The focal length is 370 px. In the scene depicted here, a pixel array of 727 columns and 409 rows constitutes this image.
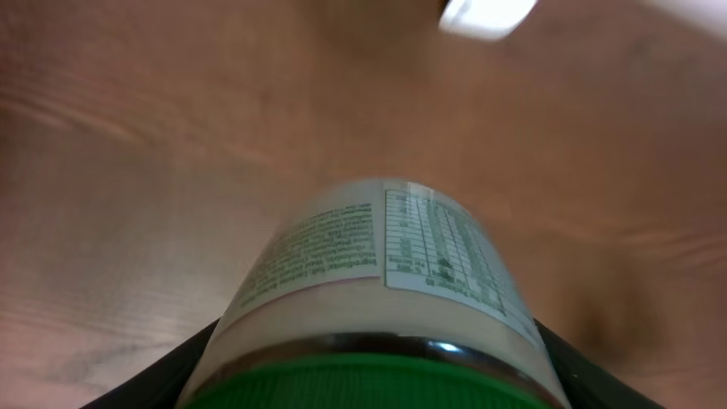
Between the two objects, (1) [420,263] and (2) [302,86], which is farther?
(2) [302,86]

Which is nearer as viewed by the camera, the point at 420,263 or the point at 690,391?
the point at 420,263

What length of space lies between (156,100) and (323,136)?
0.512 feet

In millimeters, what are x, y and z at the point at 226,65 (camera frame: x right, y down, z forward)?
(-134, -133, 349)

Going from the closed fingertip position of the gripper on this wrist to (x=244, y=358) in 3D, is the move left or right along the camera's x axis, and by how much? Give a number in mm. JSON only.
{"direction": "left", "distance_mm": 18}

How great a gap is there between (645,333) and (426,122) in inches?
17.07

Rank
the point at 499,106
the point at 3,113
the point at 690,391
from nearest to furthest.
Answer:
1. the point at 3,113
2. the point at 499,106
3. the point at 690,391

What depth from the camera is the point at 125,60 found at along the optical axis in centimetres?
32.6

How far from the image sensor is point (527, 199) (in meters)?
0.45

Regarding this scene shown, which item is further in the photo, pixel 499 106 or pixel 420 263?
pixel 499 106

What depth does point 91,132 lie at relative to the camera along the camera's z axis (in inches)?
12.70

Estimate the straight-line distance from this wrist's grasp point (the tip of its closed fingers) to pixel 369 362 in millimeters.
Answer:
45

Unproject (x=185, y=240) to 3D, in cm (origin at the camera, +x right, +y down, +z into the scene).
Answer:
(-17.2, 3.3, 34.7)

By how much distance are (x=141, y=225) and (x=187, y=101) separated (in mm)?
122

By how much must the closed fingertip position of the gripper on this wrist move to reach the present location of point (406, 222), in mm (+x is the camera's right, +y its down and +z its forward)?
(9, -30, -16)

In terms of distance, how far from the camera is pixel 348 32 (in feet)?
1.24

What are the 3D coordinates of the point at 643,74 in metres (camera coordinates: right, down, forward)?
(0.368, -0.174, 0.486)

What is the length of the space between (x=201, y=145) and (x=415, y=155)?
8.53 inches

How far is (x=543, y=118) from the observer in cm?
44.7

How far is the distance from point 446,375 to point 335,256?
3.0 centimetres

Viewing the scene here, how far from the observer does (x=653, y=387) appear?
0.52 metres

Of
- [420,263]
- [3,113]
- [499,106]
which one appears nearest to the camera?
[420,263]

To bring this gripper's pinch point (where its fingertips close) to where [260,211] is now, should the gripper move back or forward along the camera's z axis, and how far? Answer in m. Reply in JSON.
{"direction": "forward", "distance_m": 0.269}

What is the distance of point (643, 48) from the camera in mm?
484

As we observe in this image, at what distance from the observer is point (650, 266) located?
1.656ft

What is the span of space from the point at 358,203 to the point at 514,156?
0.40m

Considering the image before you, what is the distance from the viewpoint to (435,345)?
0.05m
